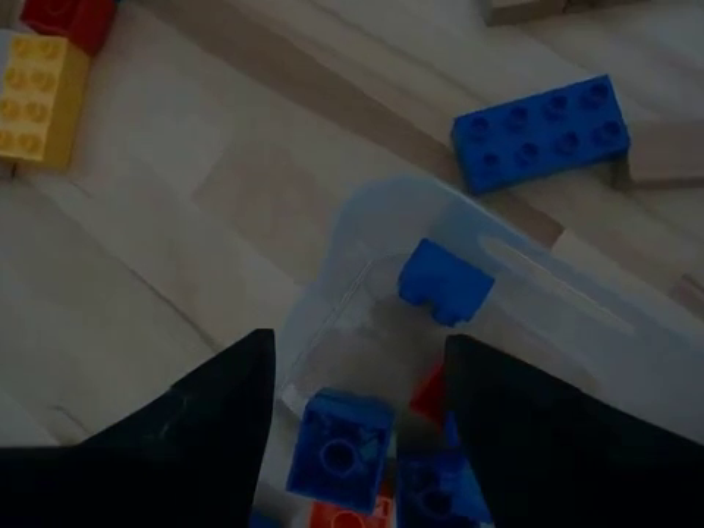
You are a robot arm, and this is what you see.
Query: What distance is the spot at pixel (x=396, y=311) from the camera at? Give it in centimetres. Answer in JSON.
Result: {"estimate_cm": 22.0}
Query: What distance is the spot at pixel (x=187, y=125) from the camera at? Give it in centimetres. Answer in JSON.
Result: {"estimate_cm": 23.8}
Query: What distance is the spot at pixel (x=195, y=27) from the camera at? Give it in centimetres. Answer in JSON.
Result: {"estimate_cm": 24.3}
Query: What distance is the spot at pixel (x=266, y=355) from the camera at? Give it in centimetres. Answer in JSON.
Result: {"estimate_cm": 9.1}
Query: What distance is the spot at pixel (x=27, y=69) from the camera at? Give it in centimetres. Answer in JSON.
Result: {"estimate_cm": 22.8}
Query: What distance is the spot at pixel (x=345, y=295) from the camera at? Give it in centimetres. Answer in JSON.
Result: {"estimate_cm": 22.3}
